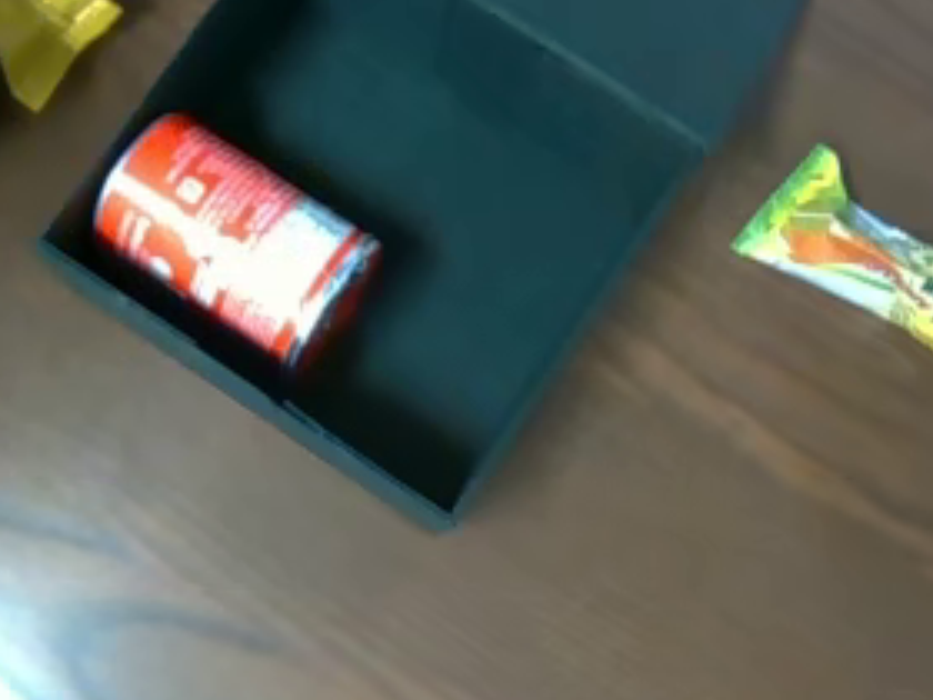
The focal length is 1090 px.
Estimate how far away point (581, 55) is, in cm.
42.6
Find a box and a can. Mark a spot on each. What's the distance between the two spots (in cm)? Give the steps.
Box: pixel (481, 48), depth ≈ 45.2 cm
Can: pixel (214, 225), depth ≈ 42.7 cm
Gap across the image ≈ 13.4 cm
Depth gap = 45.2 - 42.7 = 2.5 cm
Total distance = √(gap across the image² + depth gap²) = √(13.4² + 2.5²) = 13.6 cm
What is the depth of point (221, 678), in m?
0.475
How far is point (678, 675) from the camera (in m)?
0.475
